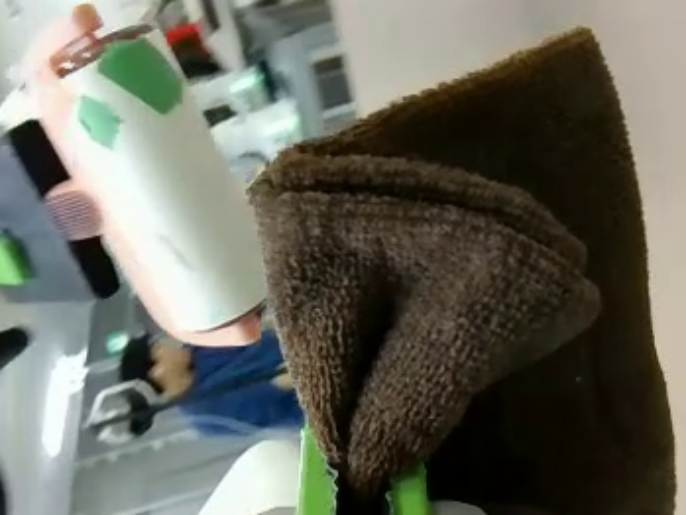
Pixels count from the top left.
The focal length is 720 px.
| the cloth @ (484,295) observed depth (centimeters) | 11.5 |
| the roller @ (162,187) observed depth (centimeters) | 22.1 |
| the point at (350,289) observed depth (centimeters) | 12.1 |
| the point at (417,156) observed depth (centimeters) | 12.6 |
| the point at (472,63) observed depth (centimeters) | 42.3 |
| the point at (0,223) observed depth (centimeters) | 29.1 |
